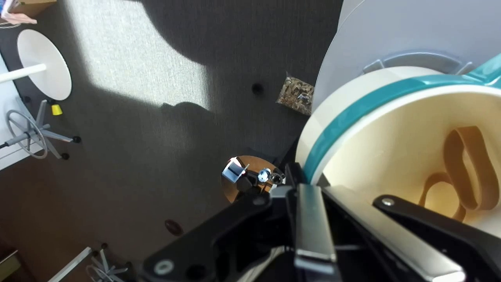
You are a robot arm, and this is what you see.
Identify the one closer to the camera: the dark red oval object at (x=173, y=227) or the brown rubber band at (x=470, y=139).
the brown rubber band
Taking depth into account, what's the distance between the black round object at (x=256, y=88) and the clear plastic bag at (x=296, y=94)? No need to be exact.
0.26 m
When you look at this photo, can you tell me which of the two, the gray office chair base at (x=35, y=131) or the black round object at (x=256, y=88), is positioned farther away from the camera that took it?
the gray office chair base
